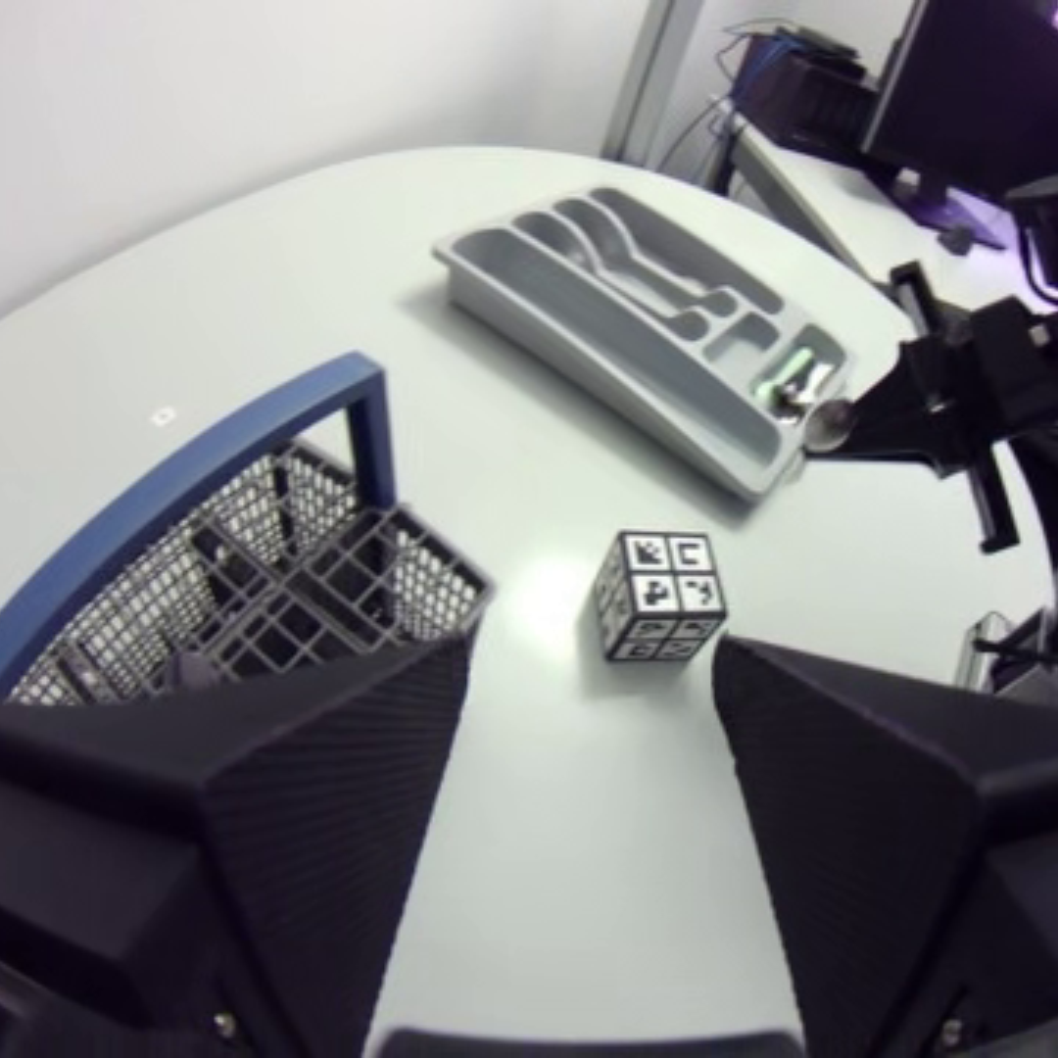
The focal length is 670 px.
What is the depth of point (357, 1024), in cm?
6.0
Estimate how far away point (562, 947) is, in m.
0.29
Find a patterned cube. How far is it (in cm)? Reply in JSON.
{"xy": [659, 601], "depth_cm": 37.7}
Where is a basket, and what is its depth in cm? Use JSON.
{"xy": [254, 568], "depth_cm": 26.9}
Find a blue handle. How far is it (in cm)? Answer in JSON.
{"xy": [339, 386], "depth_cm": 21.6}
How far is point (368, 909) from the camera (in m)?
0.07
